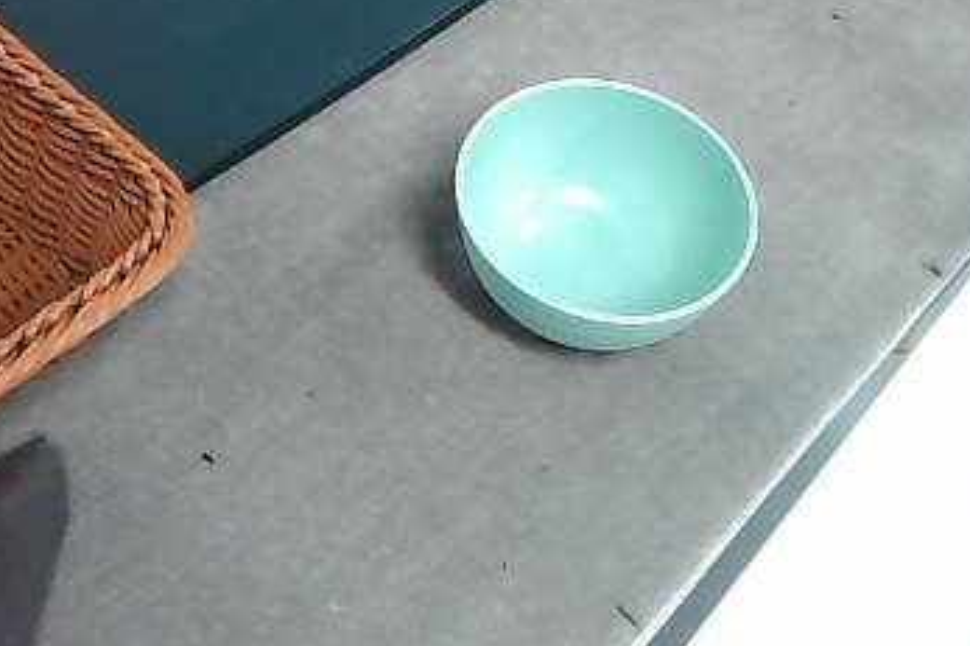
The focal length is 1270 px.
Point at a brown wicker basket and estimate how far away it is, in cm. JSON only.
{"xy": [51, 216], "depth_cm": 48.0}
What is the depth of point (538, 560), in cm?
45.0
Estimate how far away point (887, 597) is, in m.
0.463
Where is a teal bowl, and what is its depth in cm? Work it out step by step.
Pixel: (605, 202)
Edge pixels: (459, 213), (756, 213)
Span in pixels = 756 − 459 = 297 px
Actual span ≈ 11.8 cm
Depth = focal length × actual span / span in pixels = 1270 × 11.8 / 297 = 50.5 cm
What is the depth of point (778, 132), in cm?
60.5
